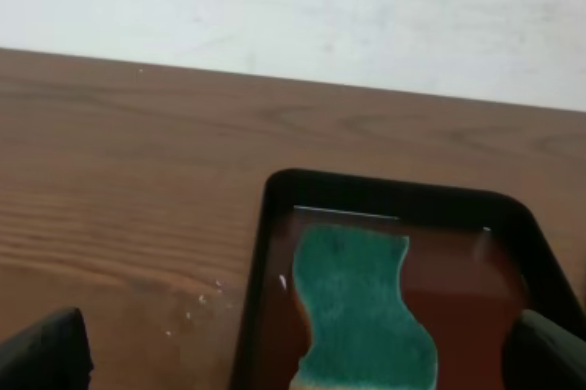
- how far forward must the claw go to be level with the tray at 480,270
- Something like 21.5 cm.
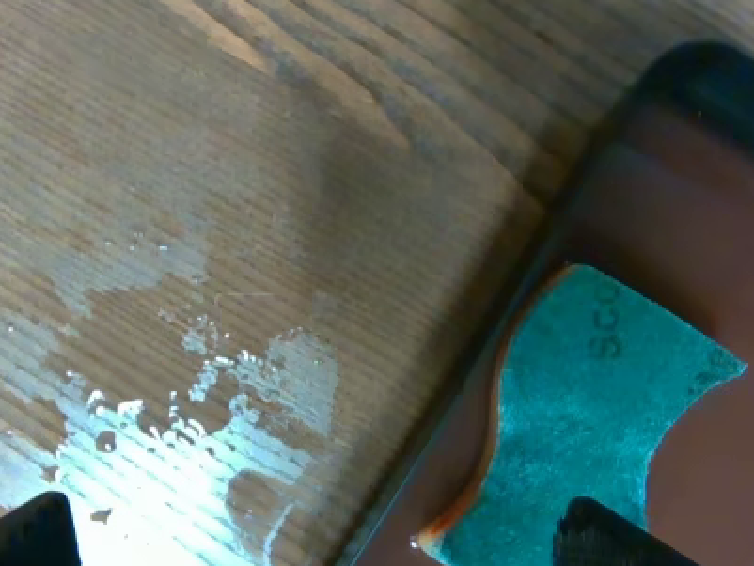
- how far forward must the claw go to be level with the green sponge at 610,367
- Something like 10.6 cm.
